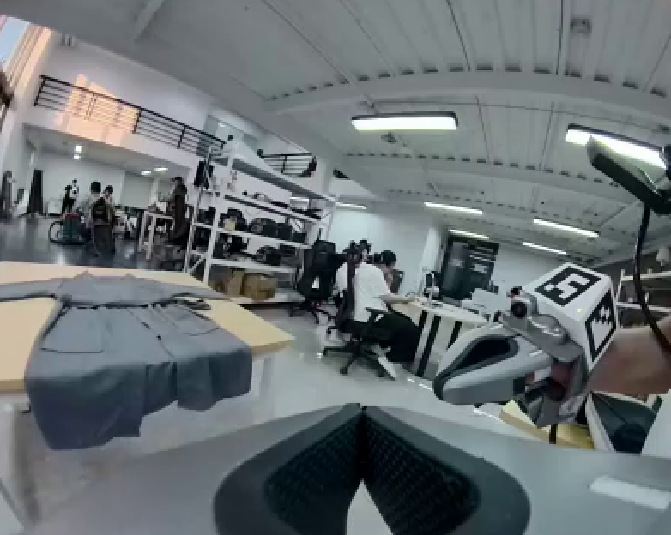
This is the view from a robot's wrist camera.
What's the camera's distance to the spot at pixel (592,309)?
15.3 cm
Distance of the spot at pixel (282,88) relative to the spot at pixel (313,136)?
122.3 cm
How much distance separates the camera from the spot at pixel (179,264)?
364.1 cm
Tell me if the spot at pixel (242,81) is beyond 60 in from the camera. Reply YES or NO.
YES
